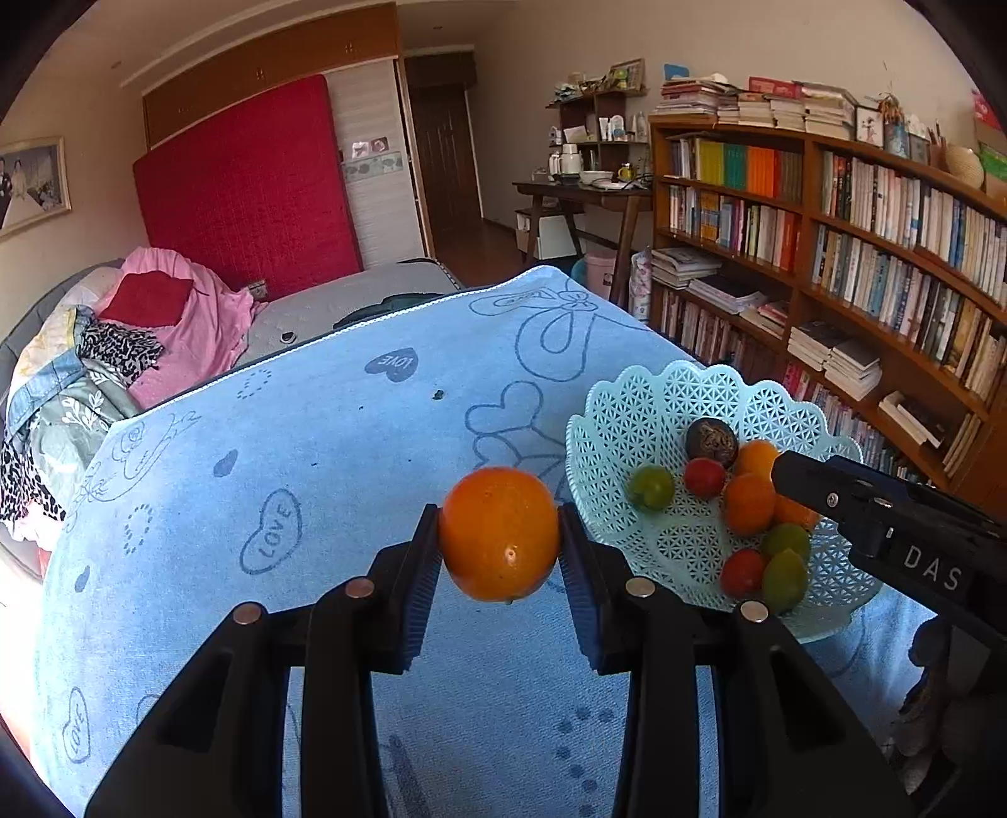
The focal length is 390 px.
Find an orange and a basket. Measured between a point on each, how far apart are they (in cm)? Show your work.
Orange: at (499, 533), depth ≈ 9.9 cm
Basket: at (636, 403), depth ≈ 26.0 cm
Difference in the image plane ≈ 10.4 cm
Depth difference = 26.0 − 9.9 = 16.1 cm
Total distance = √(difference in the image plane² + depth difference²) = √(10.4² + 16.1²) = 19.2 cm
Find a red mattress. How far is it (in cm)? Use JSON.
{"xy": [252, 189], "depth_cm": 209.1}
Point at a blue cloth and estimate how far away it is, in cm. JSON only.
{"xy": [303, 453], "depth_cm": 32.0}
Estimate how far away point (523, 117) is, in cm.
286.9
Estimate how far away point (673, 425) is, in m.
0.265
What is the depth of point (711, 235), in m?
1.317
